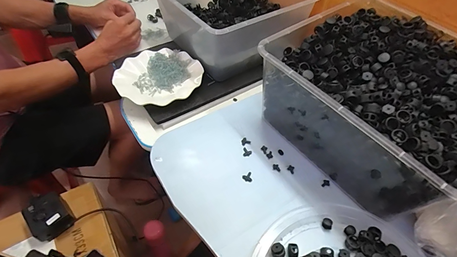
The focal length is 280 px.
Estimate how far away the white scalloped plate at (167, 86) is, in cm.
61.6
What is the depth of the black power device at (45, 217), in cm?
60.0
